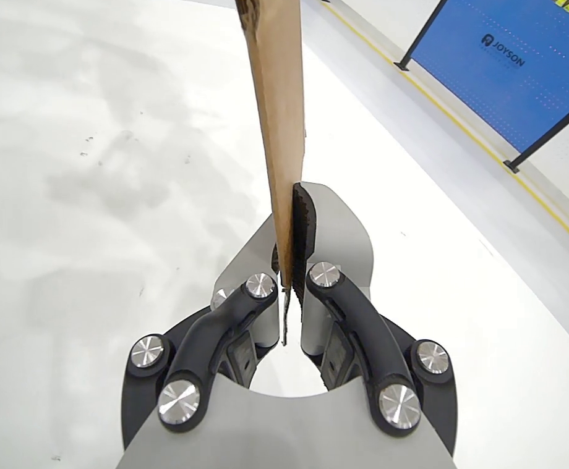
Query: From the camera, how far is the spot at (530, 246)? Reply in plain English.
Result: It's 1.64 meters away.
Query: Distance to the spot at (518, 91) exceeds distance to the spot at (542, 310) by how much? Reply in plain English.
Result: Estimated 1.61 meters.
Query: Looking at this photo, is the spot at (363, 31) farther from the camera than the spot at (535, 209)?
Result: Yes.
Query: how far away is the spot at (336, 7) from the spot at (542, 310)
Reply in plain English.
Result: approx 3.36 meters
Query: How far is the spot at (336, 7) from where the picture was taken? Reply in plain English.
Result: Looks like 2.75 meters.
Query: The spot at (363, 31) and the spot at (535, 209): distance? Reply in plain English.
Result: Estimated: 2.16 meters.
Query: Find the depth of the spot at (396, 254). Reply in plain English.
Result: Roughly 0.34 meters.
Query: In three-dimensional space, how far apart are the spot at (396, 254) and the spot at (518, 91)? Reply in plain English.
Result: Approximately 2.54 meters.
